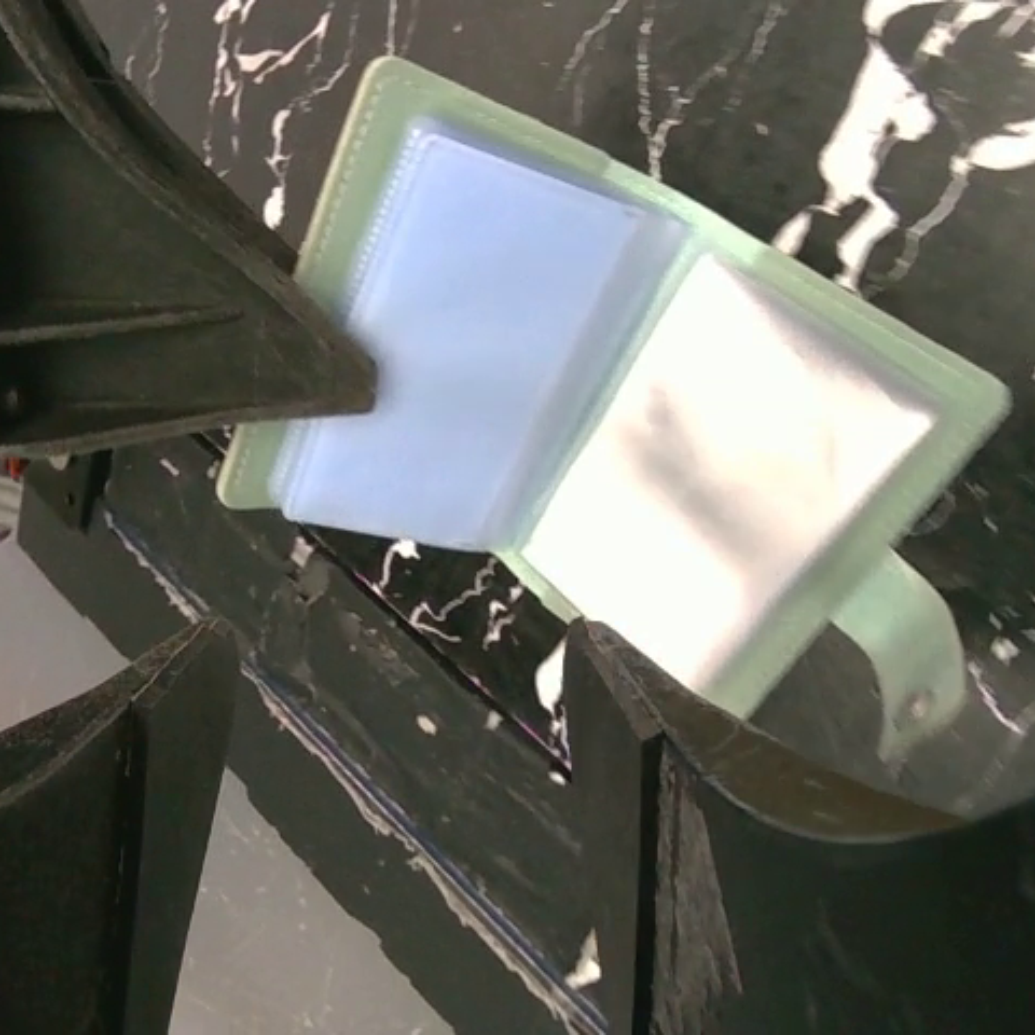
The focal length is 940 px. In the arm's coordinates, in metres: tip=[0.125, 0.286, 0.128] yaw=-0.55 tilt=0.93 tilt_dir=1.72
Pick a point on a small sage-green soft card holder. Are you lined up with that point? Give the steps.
Small sage-green soft card holder: pixel (667, 425)
Going straight down, the gripper lands at: (672, 535)
Offset right in the picture ≈ -0.003 m
Offset up in the picture ≈ 0.025 m
Picture right, in the arm's axes = (cos(yaw), sin(yaw)) = (cos(-0.55), sin(-0.55)) = (0.853, -0.523)
Picture up, in the arm's axes = (-sin(yaw), cos(yaw)) = (0.523, 0.853)
Move = offset right × picture right + offset up × picture up = -0.003 × (0.853, -0.523) + 0.025 × (0.523, 0.853) = (0.011, 0.023) m
New position = tip + move = (0.125, 0.286) + (0.011, 0.023) = (0.136, 0.309) m
Length of the move = √(0.011² + 0.023²) = 0.025 m
Lined up (within 0.02 m)? 0.025 ≥ 0.02, so no
